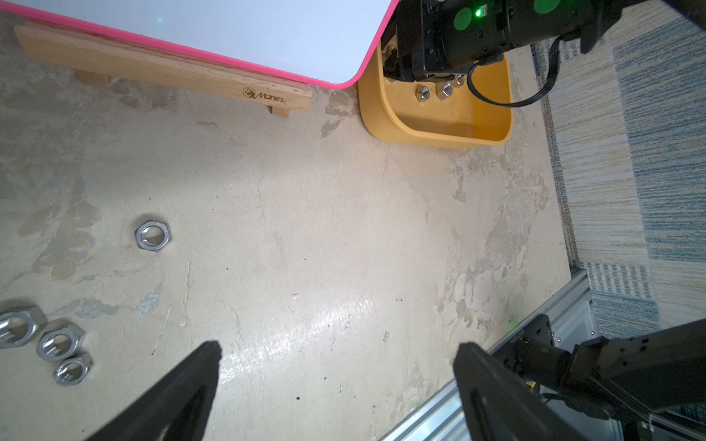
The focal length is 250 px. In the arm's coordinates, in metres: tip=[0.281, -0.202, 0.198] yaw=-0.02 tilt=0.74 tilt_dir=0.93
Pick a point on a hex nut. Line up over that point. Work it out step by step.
Hex nut: at (72, 369)
Going straight down, the gripper lands at: (260, 285)
Error right in the picture ≈ -0.136 m
Error up in the picture ≈ -0.050 m
Picture right, in the arm's axes = (cos(yaw), sin(yaw)) = (cos(-0.02), sin(-0.02)) = (1.000, -0.020)
Picture up, in the arm's axes = (-sin(yaw), cos(yaw)) = (0.020, 1.000)
Move = error right * picture right + error up * picture up = -0.136 * (1.000, -0.020) + (-0.050) * (0.020, 1.000) = (-0.137, -0.047) m
Target = tip + move = (0.281, -0.202) + (-0.137, -0.047) = (0.144, -0.249) m
Length of the move = sqrt((-0.137)^2 + (-0.047)^2) = 0.145 m
Already lined up (within 0.02 m)? 0.145 >= 0.02, so no
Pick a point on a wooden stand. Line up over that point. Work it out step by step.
Wooden stand: at (101, 58)
Going straight down, the gripper lands at: (260, 285)
Error right in the picture ≈ -0.118 m
Error up in the picture ≈ 0.156 m
Picture right, in the arm's axes = (cos(yaw), sin(yaw)) = (cos(-0.02), sin(-0.02)) = (1.000, -0.020)
Picture up, in the arm's axes = (-sin(yaw), cos(yaw)) = (0.020, 1.000)
Move = error right * picture right + error up * picture up = -0.118 * (1.000, -0.020) + 0.156 * (0.020, 1.000) = (-0.115, 0.158) m
Target = tip + move = (0.281, -0.202) + (-0.115, 0.158) = (0.166, -0.044) m
Length of the move = sqrt((-0.115)^2 + 0.158^2) = 0.195 m
Already lined up (within 0.02 m)? 0.195 >= 0.02, so no
